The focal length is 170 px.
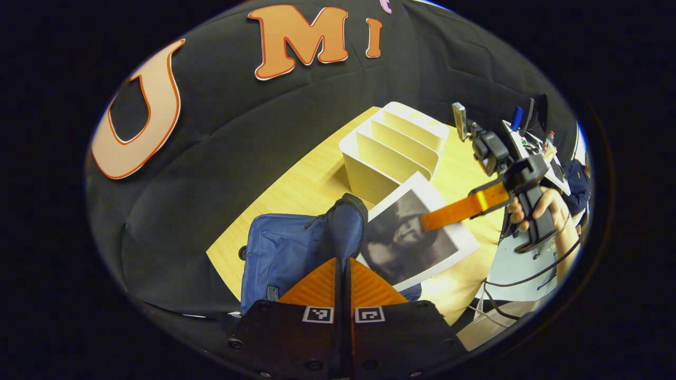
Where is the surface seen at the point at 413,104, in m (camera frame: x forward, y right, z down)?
(1.173, 0.668, -0.874)

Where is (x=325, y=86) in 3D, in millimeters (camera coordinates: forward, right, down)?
(489, -42, -429)

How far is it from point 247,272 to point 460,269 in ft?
1.768

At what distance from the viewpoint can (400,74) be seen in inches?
32.40

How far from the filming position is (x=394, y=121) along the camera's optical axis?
1.687ft

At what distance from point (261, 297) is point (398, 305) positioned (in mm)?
353

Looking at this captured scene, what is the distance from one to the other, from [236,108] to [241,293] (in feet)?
1.617

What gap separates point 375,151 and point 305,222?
0.932 ft

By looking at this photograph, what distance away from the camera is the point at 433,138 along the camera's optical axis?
0.440 m

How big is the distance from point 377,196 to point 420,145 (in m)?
0.211

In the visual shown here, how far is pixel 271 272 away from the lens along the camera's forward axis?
32.1 cm

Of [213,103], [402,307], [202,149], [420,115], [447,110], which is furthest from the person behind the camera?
[447,110]

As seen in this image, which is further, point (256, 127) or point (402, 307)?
point (256, 127)

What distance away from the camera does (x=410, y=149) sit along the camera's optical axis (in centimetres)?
46.2

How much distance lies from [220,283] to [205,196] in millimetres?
374

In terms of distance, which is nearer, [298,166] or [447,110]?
[298,166]

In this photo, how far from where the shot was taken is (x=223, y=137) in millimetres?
326

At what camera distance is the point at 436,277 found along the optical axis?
32.5cm

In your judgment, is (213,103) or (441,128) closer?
(213,103)

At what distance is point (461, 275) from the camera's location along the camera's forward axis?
1.012 ft

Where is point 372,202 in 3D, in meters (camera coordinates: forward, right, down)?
(0.508, 0.107, 0.032)

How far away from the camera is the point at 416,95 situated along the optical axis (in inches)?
42.36

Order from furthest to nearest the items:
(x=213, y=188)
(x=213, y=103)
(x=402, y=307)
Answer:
1. (x=213, y=188)
2. (x=213, y=103)
3. (x=402, y=307)
